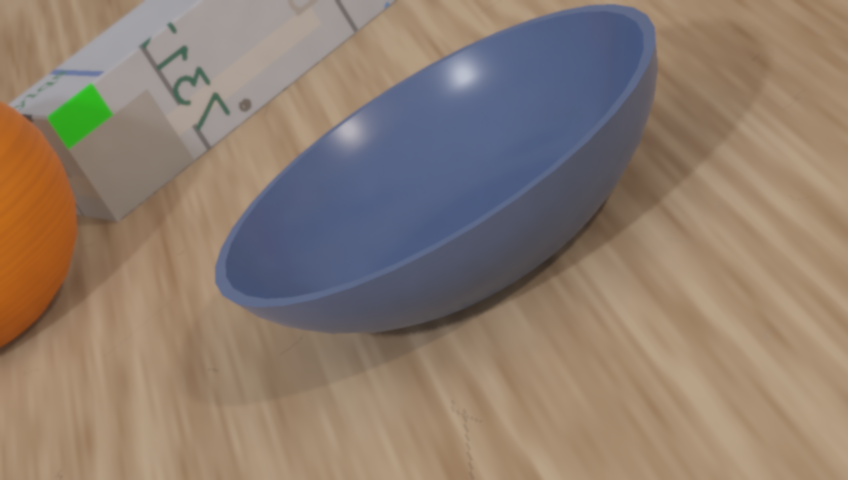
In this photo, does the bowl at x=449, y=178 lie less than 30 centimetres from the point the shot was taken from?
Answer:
No.
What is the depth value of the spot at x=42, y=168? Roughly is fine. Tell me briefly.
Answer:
About 73 centimetres from the camera.
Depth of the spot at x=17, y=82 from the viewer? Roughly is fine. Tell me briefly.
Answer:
Looks like 102 centimetres.
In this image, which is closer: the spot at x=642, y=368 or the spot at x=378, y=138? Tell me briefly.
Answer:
The spot at x=642, y=368, by the look of it.
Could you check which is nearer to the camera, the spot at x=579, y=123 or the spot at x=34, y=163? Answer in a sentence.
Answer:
That's the spot at x=579, y=123.
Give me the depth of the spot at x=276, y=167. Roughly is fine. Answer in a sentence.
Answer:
It's about 75 centimetres away.
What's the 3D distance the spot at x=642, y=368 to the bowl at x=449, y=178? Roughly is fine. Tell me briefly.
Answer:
Roughly 14 centimetres.
